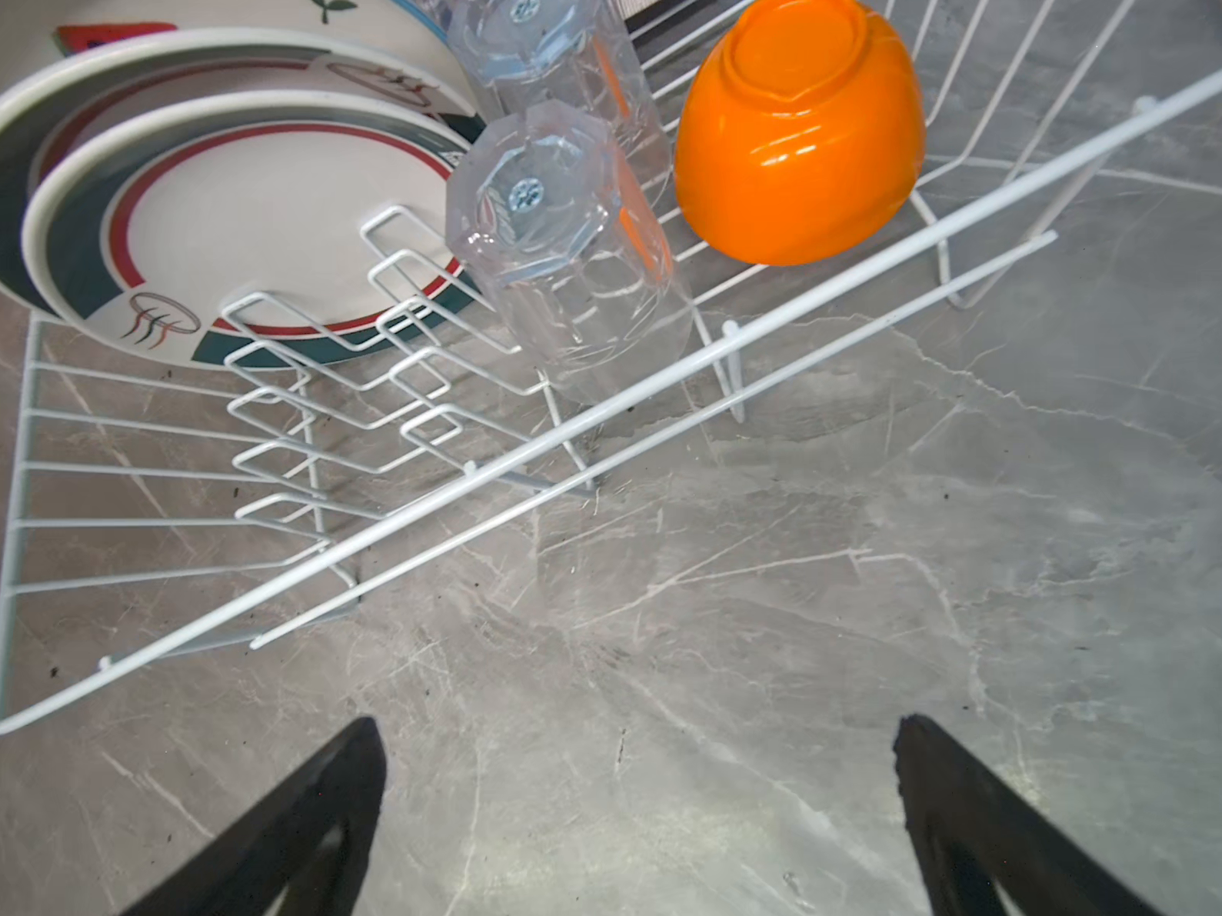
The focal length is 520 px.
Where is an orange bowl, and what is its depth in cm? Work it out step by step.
Position in the image: (802, 132)
Edges: (678, 132), (924, 132)
Size in the image = 924 − 678 = 246 px
Actual size ≈ 10.4 cm
Depth = focal length × actual size / size in the image = 520 × 10.4 / 246 = 22.0 cm
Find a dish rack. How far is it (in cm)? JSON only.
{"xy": [356, 447], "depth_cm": 31.8}
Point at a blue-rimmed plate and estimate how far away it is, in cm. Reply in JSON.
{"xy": [33, 43], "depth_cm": 17.0}
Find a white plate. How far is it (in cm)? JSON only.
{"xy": [218, 200], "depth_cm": 20.0}
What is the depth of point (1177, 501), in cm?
19.7
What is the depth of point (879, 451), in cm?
23.2
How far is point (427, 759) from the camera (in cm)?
25.2
